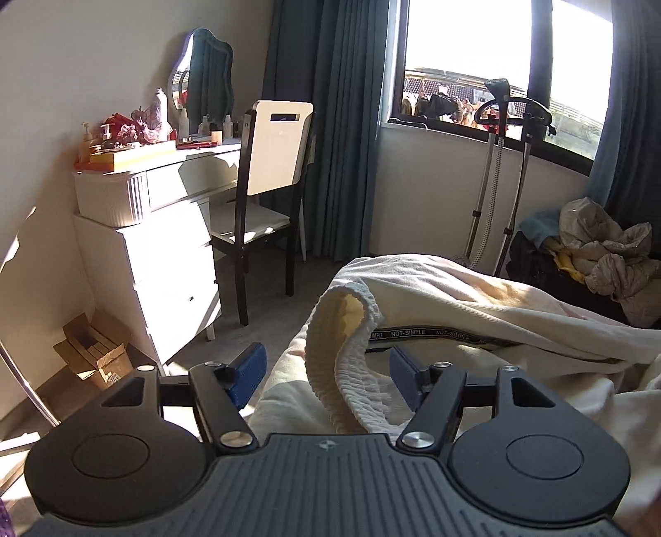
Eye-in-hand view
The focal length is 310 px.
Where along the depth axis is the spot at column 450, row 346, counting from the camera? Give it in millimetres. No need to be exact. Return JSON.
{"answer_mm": 293}

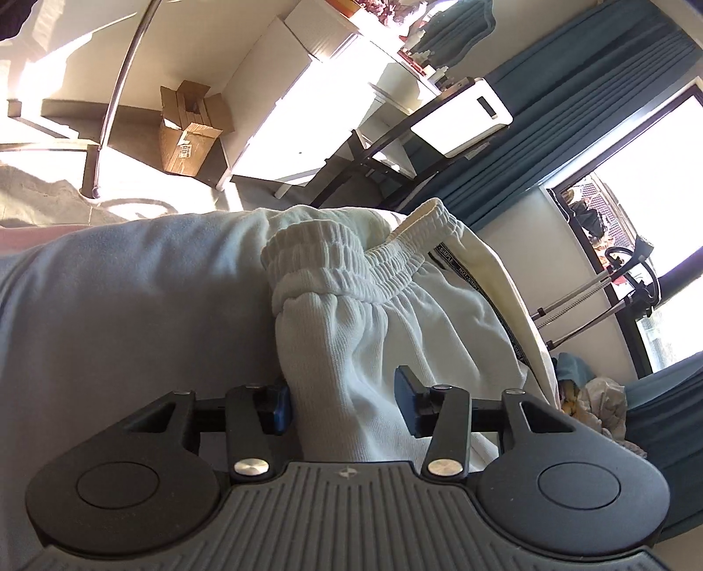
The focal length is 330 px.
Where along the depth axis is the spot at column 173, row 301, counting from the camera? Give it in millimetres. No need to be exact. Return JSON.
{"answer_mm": 156}

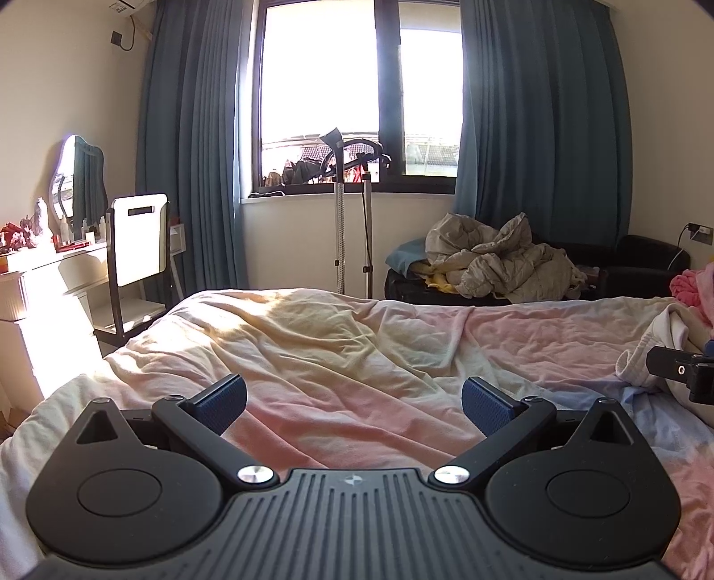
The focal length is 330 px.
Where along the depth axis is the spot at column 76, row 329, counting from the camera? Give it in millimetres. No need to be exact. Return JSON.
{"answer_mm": 887}

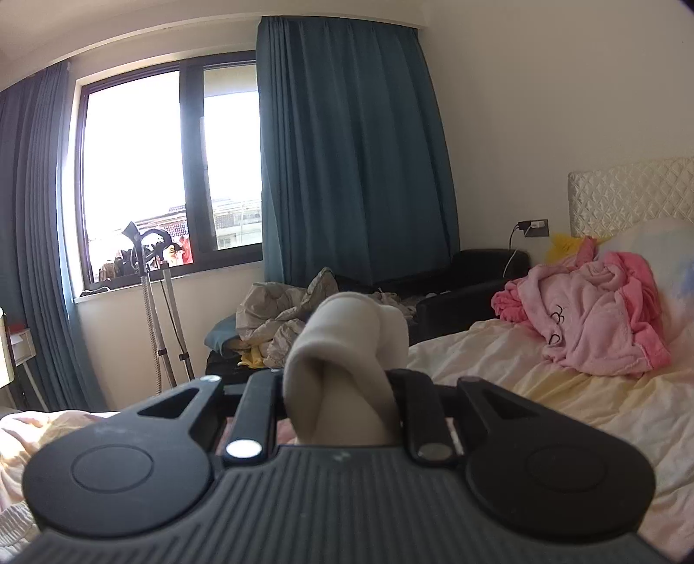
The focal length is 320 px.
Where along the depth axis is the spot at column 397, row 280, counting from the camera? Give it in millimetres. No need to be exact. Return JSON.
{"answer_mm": 1891}

